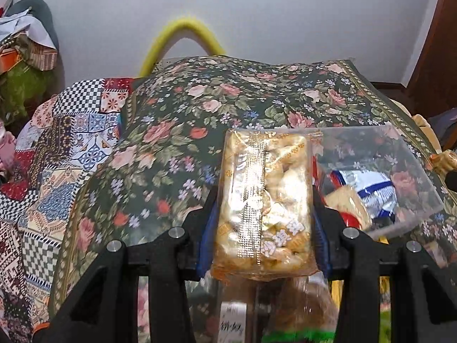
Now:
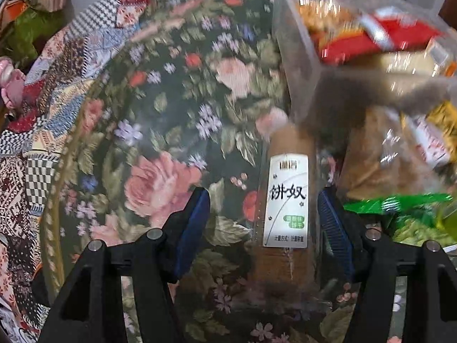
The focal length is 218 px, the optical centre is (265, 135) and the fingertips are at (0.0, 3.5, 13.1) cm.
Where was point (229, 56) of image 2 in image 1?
[193, 204]
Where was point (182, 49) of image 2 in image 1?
[154, 194]
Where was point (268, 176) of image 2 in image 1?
[220, 314]
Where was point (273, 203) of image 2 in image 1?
[222, 332]
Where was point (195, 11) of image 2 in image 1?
[164, 147]
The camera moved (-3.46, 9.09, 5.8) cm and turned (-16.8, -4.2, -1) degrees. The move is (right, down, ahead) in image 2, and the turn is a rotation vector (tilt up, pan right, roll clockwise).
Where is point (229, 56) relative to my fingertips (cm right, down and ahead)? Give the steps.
Same point in image 1: (193, 204)
Lens distortion: too large to triangulate
Depth by eye ≈ 21.9 cm
Right of the camera ≈ -3.8 cm
Down from the camera ≈ -8.4 cm
From the fingertips = (right, down, depth) − fingertips = (-3.8, -8.4, 21.9) − (0.0, 3.5, 13.1) = (-3.8, -11.9, 8.8) cm
Between the fingers? no
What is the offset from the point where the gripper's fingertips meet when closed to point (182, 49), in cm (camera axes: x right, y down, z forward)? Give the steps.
Same point in image 1: (154, 194)
Lens distortion: too large to triangulate
Depth by eye ≈ 21.3 cm
Right of the camera ≈ -9.1 cm
Down from the camera ≈ -9.4 cm
From the fingertips = (right, down, depth) − fingertips = (-9.1, -9.4, 21.3) − (0.0, 3.5, 13.1) = (-9.1, -12.9, 8.2) cm
Between the fingers? no
